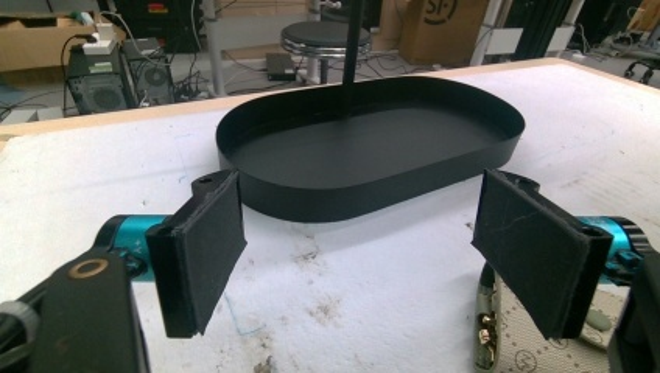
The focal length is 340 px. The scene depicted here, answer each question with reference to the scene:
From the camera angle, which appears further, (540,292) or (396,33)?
(396,33)

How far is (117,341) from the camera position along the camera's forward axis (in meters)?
0.046

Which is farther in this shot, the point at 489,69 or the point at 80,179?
the point at 489,69

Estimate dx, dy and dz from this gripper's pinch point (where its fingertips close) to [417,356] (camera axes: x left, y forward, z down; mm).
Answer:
(-32, 49, 76)

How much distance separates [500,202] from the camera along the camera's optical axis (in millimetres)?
95

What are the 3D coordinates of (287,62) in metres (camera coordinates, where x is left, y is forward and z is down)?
(0.266, 2.173, -0.793)

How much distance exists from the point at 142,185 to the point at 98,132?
10.8 centimetres

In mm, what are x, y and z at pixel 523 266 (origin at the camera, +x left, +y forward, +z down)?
(-50, 86, 21)

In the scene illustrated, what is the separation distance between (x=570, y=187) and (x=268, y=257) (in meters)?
0.261

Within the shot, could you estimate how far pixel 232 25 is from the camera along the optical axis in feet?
5.191

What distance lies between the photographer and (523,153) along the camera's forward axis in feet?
1.085

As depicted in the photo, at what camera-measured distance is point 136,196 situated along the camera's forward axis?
9.56 inches

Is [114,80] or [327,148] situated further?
[114,80]

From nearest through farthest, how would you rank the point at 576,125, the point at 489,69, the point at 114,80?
the point at 576,125, the point at 489,69, the point at 114,80

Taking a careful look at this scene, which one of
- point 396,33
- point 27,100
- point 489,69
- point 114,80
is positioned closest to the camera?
point 489,69

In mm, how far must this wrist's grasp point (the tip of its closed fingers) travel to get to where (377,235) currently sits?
118

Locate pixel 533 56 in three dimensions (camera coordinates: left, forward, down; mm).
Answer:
(-861, 1407, -543)

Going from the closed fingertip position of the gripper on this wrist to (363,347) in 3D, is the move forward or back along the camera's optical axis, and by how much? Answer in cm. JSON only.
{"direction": "forward", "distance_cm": 5.2}

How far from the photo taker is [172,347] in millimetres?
158

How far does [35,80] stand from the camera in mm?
1933

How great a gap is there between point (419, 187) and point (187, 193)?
0.174m

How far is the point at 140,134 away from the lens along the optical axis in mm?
315

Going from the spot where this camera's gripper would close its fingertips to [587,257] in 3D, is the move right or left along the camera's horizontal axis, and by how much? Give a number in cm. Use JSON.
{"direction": "right", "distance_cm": 4.1}

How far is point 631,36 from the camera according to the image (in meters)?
3.079

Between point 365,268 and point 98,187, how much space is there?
204 mm

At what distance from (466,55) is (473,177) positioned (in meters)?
2.502

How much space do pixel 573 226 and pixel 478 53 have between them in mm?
2477
